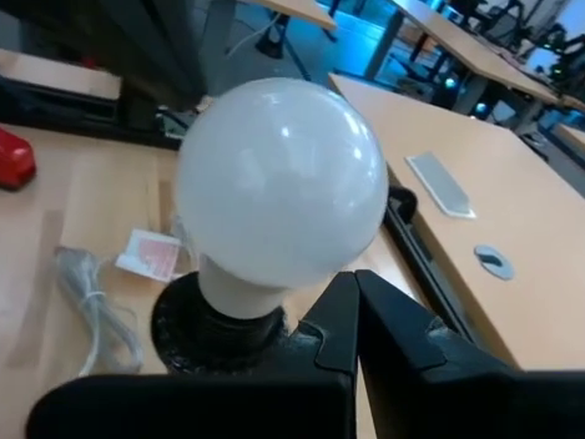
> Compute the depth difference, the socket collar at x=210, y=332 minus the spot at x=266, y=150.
By about 0.047 meters.
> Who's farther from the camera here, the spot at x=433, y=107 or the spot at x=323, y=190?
Probably the spot at x=433, y=107.
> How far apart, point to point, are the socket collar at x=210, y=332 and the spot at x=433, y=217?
Approximately 0.621 meters.
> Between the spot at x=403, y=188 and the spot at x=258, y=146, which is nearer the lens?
The spot at x=258, y=146 is nearer.
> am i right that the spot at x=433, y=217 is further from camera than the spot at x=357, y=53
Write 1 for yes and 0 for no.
0
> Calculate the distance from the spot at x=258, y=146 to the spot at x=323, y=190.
I get 0.019 meters.
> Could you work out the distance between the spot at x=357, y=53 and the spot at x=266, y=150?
Estimated: 3.977 meters.
